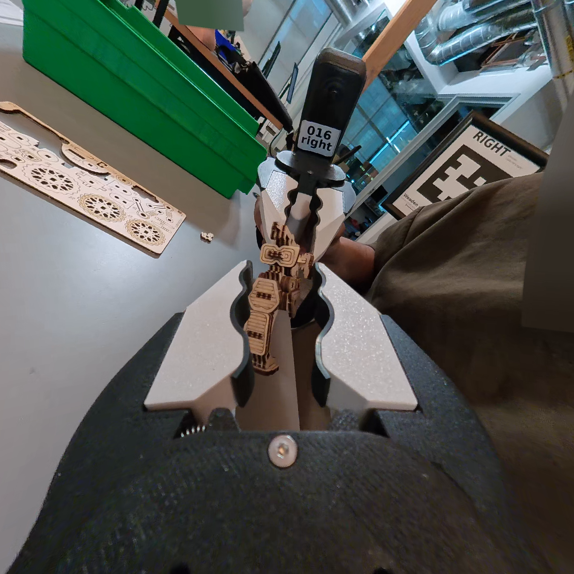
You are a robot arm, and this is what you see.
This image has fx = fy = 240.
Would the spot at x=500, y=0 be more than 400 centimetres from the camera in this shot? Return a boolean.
false
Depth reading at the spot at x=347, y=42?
426.5 centimetres
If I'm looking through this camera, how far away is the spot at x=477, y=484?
4.9 centimetres
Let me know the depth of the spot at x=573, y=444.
13.9 centimetres
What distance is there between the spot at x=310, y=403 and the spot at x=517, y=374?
16.9 centimetres
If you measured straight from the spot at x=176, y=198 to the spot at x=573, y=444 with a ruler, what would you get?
40.1 centimetres
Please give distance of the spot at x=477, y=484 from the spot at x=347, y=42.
616.4 centimetres
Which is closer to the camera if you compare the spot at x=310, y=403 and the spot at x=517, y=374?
the spot at x=517, y=374
